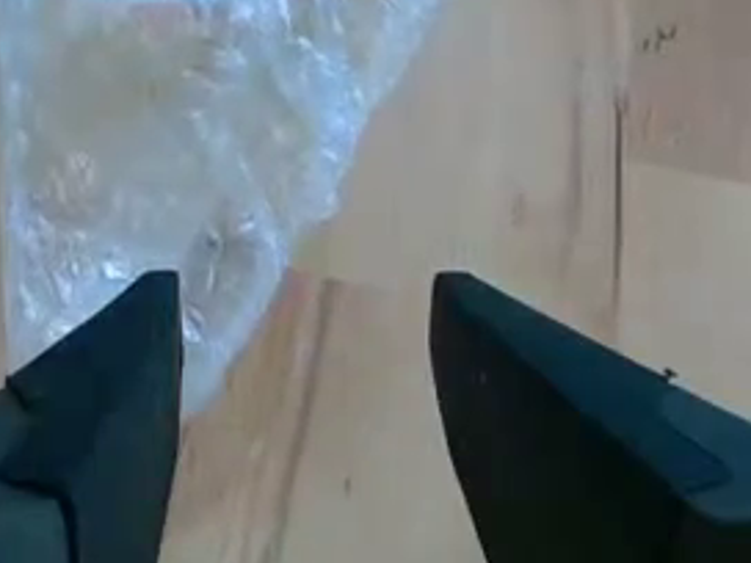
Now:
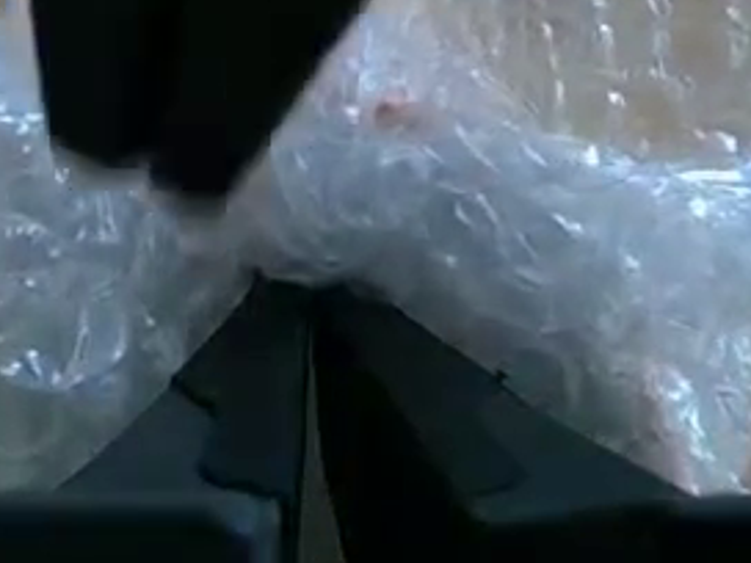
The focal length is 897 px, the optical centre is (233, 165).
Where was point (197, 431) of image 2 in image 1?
on the gripper
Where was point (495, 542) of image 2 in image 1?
on the gripper
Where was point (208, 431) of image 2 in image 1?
on the gripper
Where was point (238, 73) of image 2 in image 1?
moved
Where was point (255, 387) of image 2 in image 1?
on the gripper
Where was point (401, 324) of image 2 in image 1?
on the gripper
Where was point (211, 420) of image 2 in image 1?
on the gripper
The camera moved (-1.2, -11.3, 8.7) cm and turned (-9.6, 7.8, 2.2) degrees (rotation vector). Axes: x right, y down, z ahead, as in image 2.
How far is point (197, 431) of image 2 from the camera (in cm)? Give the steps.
In image 1: it moves with the camera, so can't triangulate
Depth ≈ 6.7 cm
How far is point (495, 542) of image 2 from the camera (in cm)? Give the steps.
In image 1: it moves with the camera, so can't triangulate
Depth ≈ 5.2 cm
